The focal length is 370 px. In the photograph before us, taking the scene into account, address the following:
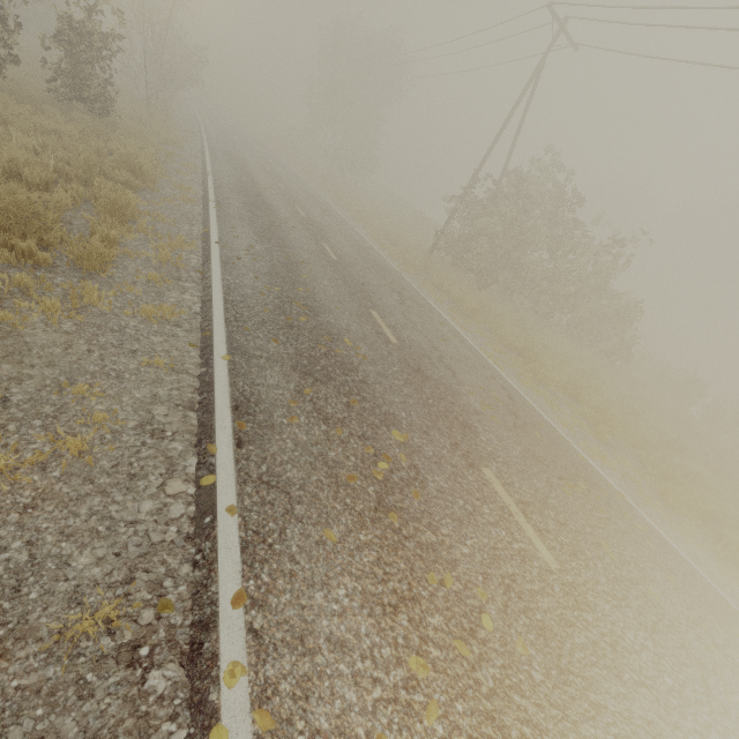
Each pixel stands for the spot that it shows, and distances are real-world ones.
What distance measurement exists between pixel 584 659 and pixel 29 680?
14.1 feet

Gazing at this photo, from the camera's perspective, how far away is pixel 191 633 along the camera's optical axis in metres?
2.56

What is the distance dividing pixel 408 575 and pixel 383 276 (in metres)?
10.7

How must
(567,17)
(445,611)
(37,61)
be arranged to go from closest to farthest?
(445,611) → (567,17) → (37,61)

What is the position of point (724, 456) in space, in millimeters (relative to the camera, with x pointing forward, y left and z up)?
(11898, -11434, -2807)

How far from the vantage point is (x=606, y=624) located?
396cm

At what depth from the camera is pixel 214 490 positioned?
11.3ft

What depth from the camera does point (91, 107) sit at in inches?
530

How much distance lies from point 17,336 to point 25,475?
2007mm

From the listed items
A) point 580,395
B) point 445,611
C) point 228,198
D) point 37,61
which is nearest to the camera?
point 445,611

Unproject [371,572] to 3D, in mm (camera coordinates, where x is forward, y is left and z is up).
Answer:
(3330, -16, -1826)

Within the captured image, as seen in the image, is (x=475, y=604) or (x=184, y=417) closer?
(x=475, y=604)

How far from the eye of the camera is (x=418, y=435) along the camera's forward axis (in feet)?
17.8

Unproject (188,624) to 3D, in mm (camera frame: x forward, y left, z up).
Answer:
(2602, 1272, -1793)

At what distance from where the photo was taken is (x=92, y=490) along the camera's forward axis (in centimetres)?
311

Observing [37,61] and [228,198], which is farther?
[37,61]

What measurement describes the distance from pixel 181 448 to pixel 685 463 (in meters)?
11.2

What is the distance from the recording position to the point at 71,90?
41.6 feet

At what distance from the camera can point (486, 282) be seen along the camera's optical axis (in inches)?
809

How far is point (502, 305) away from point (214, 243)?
13.3 m

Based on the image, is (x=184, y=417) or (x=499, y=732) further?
(x=184, y=417)
